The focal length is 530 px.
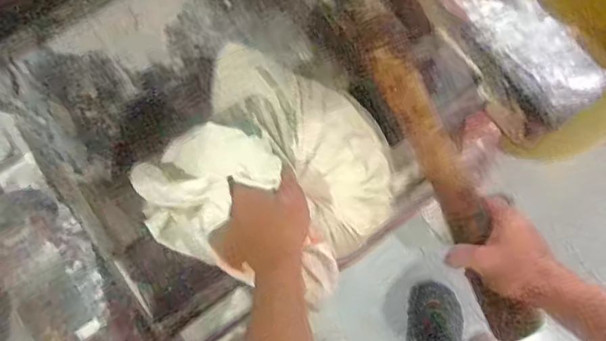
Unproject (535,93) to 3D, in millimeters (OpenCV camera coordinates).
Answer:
(291, -97, 666)

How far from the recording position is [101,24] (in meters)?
1.038

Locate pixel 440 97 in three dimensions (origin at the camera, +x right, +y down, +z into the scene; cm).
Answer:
(19.0, -10.0, 73.4)

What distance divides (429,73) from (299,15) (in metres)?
0.450

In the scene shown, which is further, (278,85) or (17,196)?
(278,85)

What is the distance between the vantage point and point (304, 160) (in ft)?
2.013

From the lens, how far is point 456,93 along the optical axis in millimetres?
727

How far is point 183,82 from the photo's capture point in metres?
1.066

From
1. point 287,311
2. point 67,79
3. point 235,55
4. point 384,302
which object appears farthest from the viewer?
point 384,302

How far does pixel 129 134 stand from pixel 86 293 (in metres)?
0.499

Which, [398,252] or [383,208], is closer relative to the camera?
[383,208]

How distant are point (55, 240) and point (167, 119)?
0.486 m

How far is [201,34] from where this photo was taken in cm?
107.3

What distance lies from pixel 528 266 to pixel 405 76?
0.243 metres

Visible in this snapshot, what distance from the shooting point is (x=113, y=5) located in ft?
3.475

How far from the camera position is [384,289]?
5.031 ft

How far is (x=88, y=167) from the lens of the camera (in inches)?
39.79

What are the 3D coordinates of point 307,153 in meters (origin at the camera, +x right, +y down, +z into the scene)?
(0.005, -0.019, 0.616)

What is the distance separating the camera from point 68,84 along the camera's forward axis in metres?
1.026

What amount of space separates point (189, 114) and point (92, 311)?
539 millimetres

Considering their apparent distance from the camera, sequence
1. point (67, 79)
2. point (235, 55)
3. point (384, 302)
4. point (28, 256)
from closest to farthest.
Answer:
1. point (28, 256)
2. point (235, 55)
3. point (67, 79)
4. point (384, 302)

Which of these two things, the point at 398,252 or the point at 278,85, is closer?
the point at 278,85

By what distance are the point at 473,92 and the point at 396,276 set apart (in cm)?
90.2
